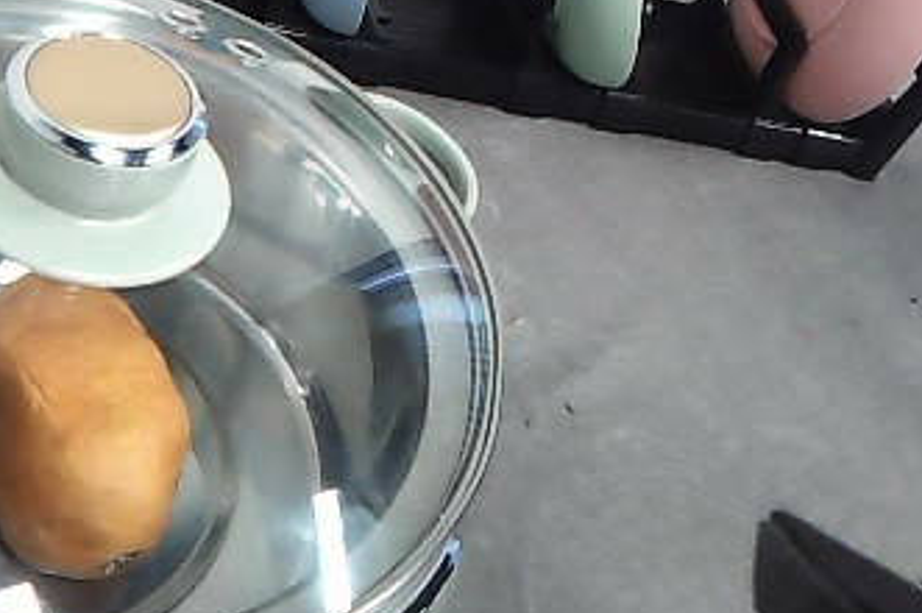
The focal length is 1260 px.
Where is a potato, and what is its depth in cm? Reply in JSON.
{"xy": [73, 416], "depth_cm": 34.0}
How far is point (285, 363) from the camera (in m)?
0.447
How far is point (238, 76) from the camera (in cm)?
40.0
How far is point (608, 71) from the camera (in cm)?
66.6
